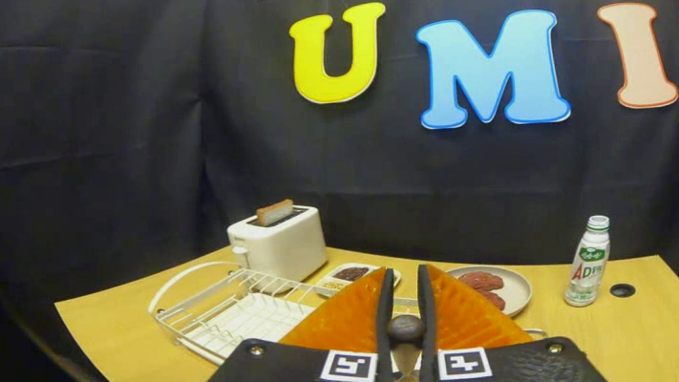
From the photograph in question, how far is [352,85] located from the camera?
30.44 inches

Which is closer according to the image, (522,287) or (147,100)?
(522,287)

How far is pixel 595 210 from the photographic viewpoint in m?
0.535

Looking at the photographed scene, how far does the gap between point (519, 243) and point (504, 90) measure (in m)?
0.415

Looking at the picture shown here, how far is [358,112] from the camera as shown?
2.564 ft

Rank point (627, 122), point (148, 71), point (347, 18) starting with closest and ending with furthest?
point (627, 122)
point (347, 18)
point (148, 71)

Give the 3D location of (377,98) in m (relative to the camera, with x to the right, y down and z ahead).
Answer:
(0.091, -0.263, 0.747)

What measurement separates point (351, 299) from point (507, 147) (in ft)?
2.081

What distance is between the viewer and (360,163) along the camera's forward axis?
0.809 metres

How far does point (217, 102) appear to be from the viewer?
1.022 metres

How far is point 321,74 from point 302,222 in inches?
18.15

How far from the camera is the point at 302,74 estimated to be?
0.847m

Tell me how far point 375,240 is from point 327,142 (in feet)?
1.082

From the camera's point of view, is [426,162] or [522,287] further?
[426,162]

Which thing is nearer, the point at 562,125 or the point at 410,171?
the point at 562,125

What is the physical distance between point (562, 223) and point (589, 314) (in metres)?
0.284

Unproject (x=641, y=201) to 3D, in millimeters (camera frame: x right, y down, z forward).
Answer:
(669, 66, 467)

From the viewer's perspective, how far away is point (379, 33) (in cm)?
70.9

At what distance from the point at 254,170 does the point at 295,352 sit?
3.212ft

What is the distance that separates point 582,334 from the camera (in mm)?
331

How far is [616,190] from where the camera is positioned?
1.635 feet

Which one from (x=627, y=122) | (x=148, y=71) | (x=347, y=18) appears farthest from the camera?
(x=148, y=71)

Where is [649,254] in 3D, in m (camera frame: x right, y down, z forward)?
(0.729, 0.231, 0.470)
